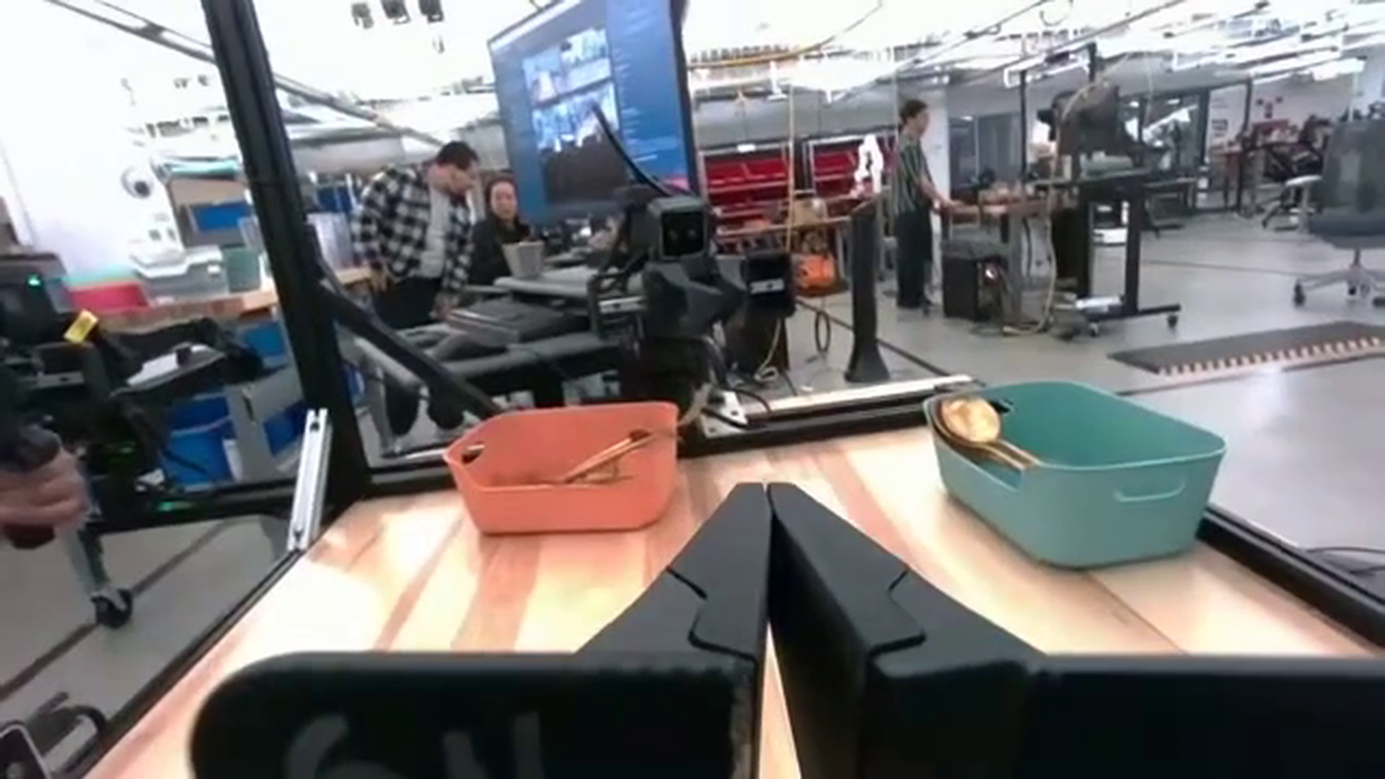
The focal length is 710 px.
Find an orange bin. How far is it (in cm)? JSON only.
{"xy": [516, 453], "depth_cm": 73.7}
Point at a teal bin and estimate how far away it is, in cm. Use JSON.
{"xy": [1104, 507], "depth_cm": 45.6}
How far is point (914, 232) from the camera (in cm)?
478.5
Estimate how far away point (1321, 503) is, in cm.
222.1
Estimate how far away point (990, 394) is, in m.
0.645
